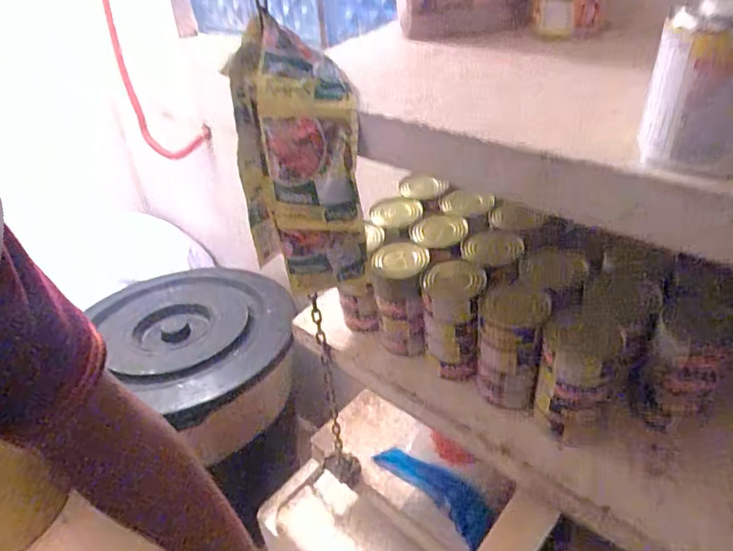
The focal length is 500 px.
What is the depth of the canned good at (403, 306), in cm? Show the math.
Opposite edges: (399, 241), (399, 355)
Real size ≈ 12.7 cm
Apparent size = 355 - 241 = 114 px
Distance from the camera = focal length * real size / apparent size = 500 * 12.7 / 114 = 55.7 cm
